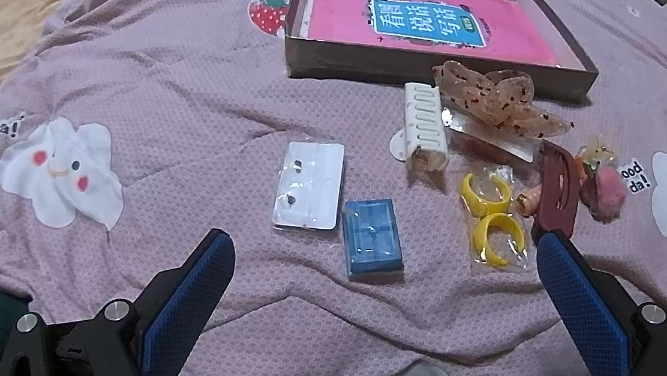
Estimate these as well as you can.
Operator: Hauling the white comb clip seen at x=426, y=125 over to the maroon hair clip seen at x=558, y=191, which side of the white comb clip seen at x=426, y=125 is the leading side, right or left?
[A] right [B] left
Robot: A
Operator: If the white comb clip seen at x=426, y=125 had been mistakenly moved to exactly where the maroon hair clip seen at x=558, y=191 is, which way would it need to go back in the image, right or left?
[A] right [B] left
Robot: B
Operator: If the camera turned away from the bag seen at x=492, y=212 by mistake, from which edge of the view would the bag seen at x=492, y=212 leave, right or left?
[A] right [B] left
Robot: A
Operator: To lose sight of the bag seen at x=492, y=212 as quickly as possible by panning, which way should the camera go, right or left?
[A] right [B] left
Robot: B
